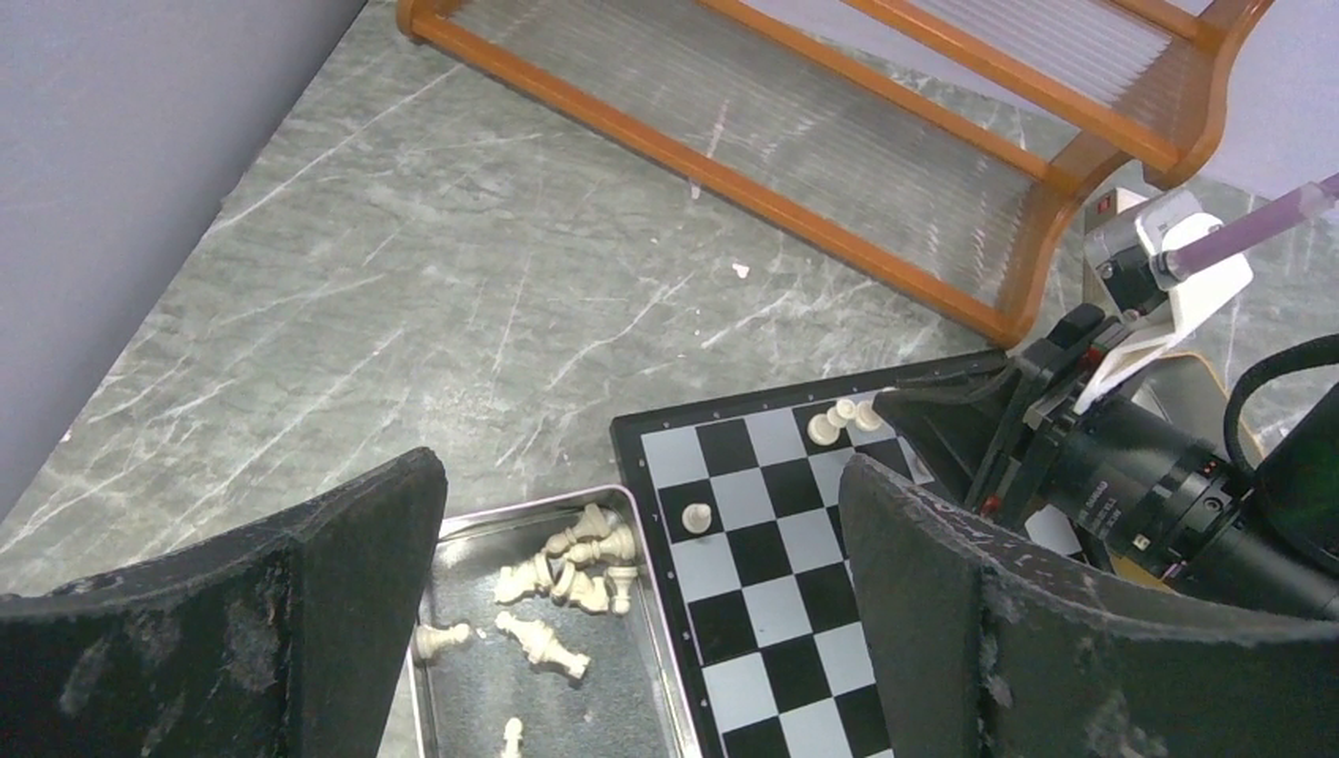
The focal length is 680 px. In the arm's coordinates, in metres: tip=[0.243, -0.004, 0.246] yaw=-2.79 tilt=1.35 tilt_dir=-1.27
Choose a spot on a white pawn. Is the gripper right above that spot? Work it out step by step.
White pawn: at (532, 632)
Going straight down, the gripper lands at: (560, 607)
Gap right in the picture ~ -0.014 m
Gap up in the picture ~ -0.014 m
Picture right, in the arm's axes = (cos(yaw), sin(yaw)) = (cos(-2.79), sin(-2.79)) = (-0.939, -0.344)
Picture up, in the arm's axes = (-sin(yaw), cos(yaw)) = (0.344, -0.939)
Move = gap right * picture right + gap up * picture up = -0.014 * (-0.939, -0.344) + (-0.014) * (0.344, -0.939) = (0.008, 0.018) m
New position = tip + move = (0.243, -0.004) + (0.008, 0.018) = (0.251, 0.014) m
Length of the move = sqrt(0.008**2 + 0.018**2) = 0.01970 m
Lined up (within 0.02 m)? 0.01970 < 0.02, so yes
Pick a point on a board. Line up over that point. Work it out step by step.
Board: at (755, 575)
Going straight down, the gripper lands at: (560, 607)
Gap right in the picture ~ 0.104 m
Gap up in the picture ~ 0.019 m
Picture right, in the arm's axes = (cos(yaw), sin(yaw)) = (cos(-2.79), sin(-2.79)) = (-0.939, -0.344)
Picture up, in the arm's axes = (-sin(yaw), cos(yaw)) = (0.344, -0.939)
Move = gap right * picture right + gap up * picture up = 0.104 * (-0.939, -0.344) + 0.019 * (0.344, -0.939) = (-0.091, -0.054) m
New position = tip + move = (0.243, -0.004) + (-0.091, -0.054) = (0.152, -0.058) m
Length of the move = sqrt((-0.091)**2 + (-0.054)**2) = 0.106 m
Lined up before the move (within 0.02 m)? 0.106 >= 0.02, so no
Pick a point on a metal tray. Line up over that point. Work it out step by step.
Metal tray: at (611, 714)
Going straight down, the gripper lands at: (560, 607)
Gap right in the picture ~ 0.030 m
Gap up in the picture ~ -0.050 m
Picture right, in the arm's axes = (cos(yaw), sin(yaw)) = (cos(-2.79), sin(-2.79)) = (-0.939, -0.344)
Picture up, in the arm's axes = (-sin(yaw), cos(yaw)) = (0.344, -0.939)
Move = gap right * picture right + gap up * picture up = 0.030 * (-0.939, -0.344) + (-0.050) * (0.344, -0.939) = (-0.045, 0.037) m
New position = tip + move = (0.243, -0.004) + (-0.045, 0.037) = (0.198, 0.033) m
Length of the move = sqrt((-0.045)**2 + 0.037**2) = 0.058 m
Lined up before the move (within 0.02 m)? 0.058 >= 0.02, so no
